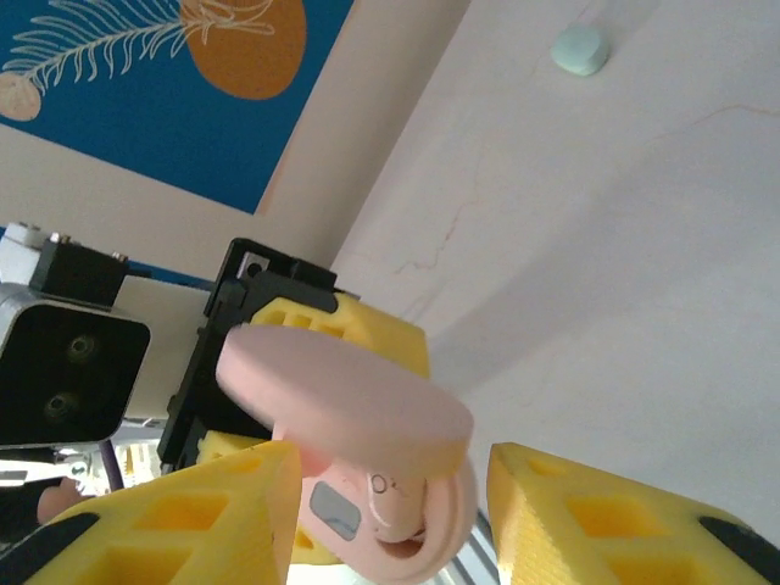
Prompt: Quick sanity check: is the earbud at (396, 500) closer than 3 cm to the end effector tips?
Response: yes

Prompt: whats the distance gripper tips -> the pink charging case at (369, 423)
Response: About 0.019 m from the pink charging case at (369, 423).

